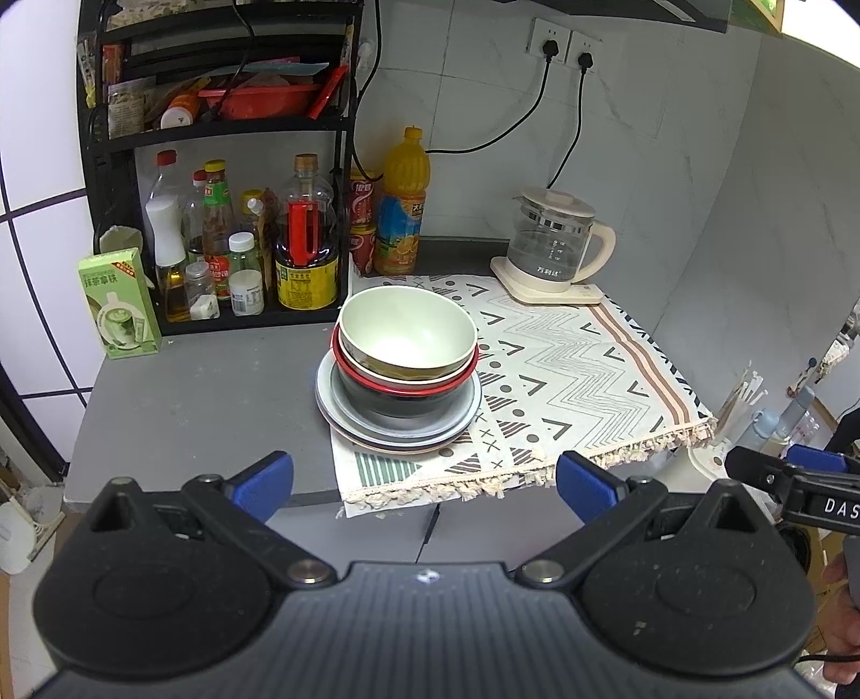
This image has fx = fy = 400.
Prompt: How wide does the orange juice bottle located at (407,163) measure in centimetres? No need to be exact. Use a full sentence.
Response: For the orange juice bottle located at (407,163), the width is 8 cm.

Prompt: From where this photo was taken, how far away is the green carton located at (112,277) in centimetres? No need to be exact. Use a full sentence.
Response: The distance from the camera to the green carton located at (112,277) is 42 cm.

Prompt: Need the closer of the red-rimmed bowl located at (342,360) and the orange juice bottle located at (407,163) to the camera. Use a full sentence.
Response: Weighing the red-rimmed bowl located at (342,360) against the orange juice bottle located at (407,163) for camera distance, the nearer is the red-rimmed bowl.

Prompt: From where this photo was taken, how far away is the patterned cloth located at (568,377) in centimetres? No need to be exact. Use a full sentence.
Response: The distance from the camera to the patterned cloth located at (568,377) comes out to 62 cm.

